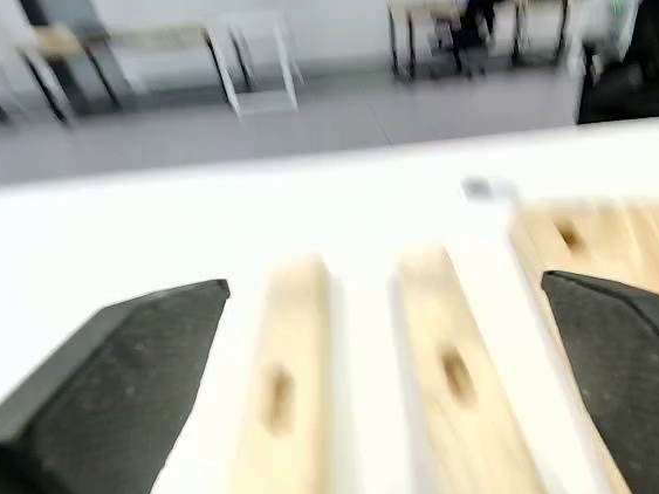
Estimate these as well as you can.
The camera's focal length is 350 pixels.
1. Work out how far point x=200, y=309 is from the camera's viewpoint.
The depth is 86 mm.
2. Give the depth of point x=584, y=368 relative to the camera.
It's 73 mm away.
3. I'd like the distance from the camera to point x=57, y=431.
The camera is 49 mm from point x=57, y=431.
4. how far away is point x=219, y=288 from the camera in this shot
Roughly 94 mm from the viewpoint.
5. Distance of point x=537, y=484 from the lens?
Around 132 mm.
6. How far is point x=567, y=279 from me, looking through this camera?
81 mm or so.
